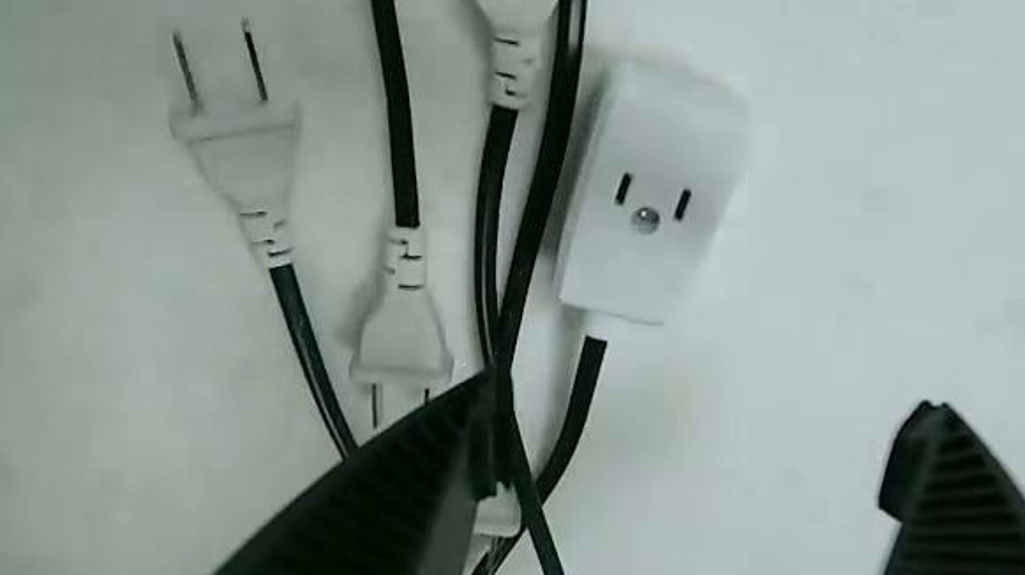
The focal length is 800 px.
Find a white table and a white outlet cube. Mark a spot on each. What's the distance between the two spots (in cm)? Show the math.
White table: at (904, 87), depth ≈ 16.5 cm
White outlet cube: at (648, 200), depth ≈ 16.3 cm
Gap in the image plane ≈ 5.7 cm
Depth gap = 16.5 - 16.3 = 0.2 cm
Total distance = sqrt(gap in the image plane^2 + depth gap^2) = sqrt(5.7^2 + 0.2^2) = 5.7 cm
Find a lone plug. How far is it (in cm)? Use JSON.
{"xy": [235, 140], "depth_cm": 17.9}
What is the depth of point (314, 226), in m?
0.188
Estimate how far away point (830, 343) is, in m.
0.194
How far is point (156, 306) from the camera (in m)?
0.201
